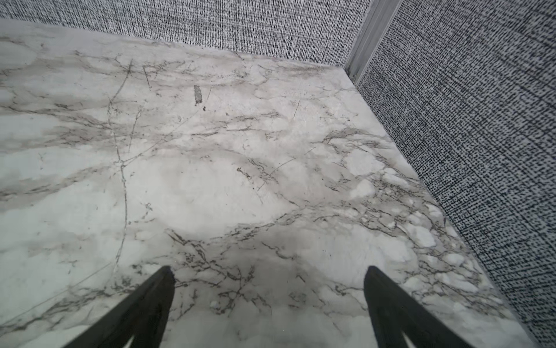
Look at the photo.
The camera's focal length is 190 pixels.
Out of the spot at pixel (x=409, y=187) and the spot at pixel (x=370, y=30), the one further from the camera is the spot at pixel (x=370, y=30).
distance from the spot at pixel (x=308, y=302) to the spot at pixel (x=409, y=187) is roughly 190 mm
A straight line from the spot at pixel (x=153, y=299) to the spot at pixel (x=386, y=220) would be 215 mm long.
In the comparison between the spot at pixel (x=386, y=220) and the spot at pixel (x=433, y=121), the closer to the camera is the spot at pixel (x=386, y=220).
In this photo, of the spot at pixel (x=153, y=299) and the spot at pixel (x=308, y=302), the one closer to the camera is the spot at pixel (x=153, y=299).
Looking through the camera, the spot at pixel (x=303, y=198) is about 204 mm away.
